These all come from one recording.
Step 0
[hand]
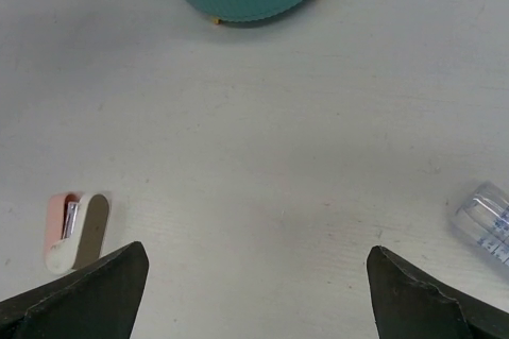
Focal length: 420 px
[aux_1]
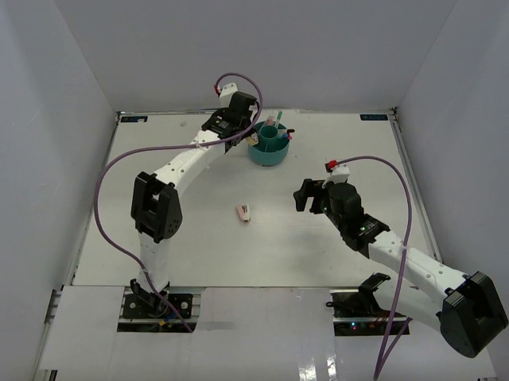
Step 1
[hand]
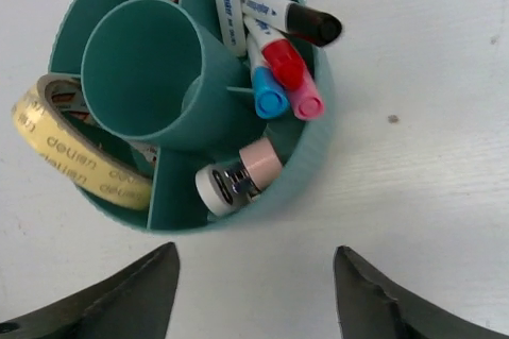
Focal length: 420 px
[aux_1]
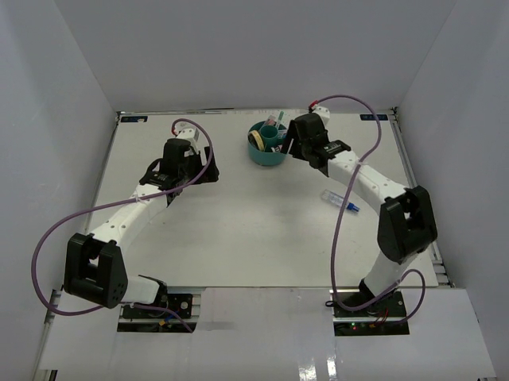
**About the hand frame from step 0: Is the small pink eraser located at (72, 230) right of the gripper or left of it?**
left

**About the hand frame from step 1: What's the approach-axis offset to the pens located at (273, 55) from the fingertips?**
3.0 inches

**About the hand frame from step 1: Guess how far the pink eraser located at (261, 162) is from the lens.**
7.6 inches

